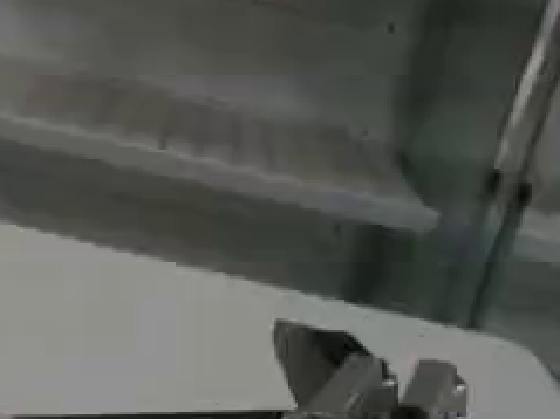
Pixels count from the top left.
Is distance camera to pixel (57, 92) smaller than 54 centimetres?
No
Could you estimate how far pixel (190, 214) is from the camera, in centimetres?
155.3 centimetres
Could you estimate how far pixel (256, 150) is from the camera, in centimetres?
128.7 centimetres
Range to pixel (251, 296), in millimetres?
631 millimetres
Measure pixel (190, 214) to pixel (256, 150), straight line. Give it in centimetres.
31.8 centimetres
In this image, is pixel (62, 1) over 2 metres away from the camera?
No
